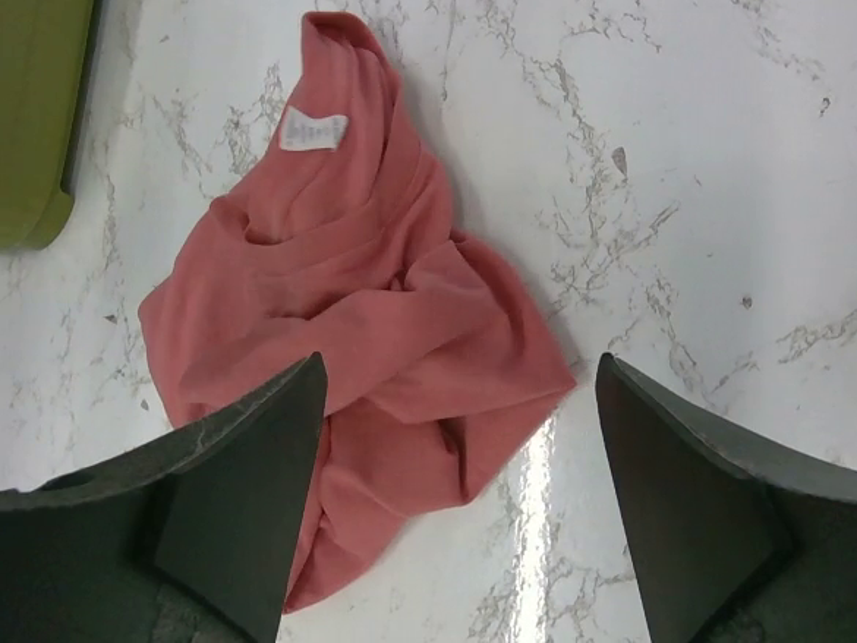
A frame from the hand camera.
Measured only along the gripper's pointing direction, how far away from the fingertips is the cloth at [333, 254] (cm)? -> About 11.8 cm along the axis.
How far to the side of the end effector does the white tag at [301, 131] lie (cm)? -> 8.3 cm left to line up with the white tag at [301, 131].
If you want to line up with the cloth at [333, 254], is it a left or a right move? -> Confirmed: left.
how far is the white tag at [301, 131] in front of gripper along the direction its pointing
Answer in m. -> Close to 0.177 m.
